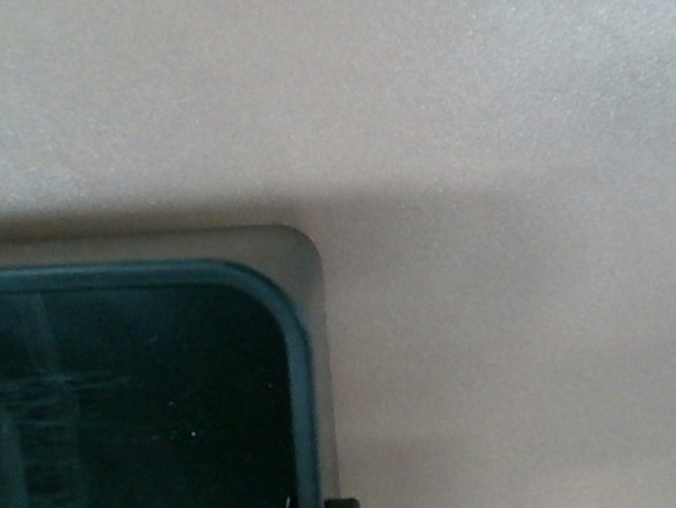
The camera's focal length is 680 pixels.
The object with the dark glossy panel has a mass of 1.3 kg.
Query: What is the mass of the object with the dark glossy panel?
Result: 1.3 kg
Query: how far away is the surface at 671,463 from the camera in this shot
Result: 20.4 centimetres
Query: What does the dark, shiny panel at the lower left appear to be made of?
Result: It appears to be made of glass or glossy plastic.
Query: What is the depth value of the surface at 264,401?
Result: 19.8 centimetres
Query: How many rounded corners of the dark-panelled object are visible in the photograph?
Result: One corner
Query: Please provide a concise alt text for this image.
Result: A close view of the rounded corner of a dark, glossy object against a plain beige surface.
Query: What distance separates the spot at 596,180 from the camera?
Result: 19.1 centimetres
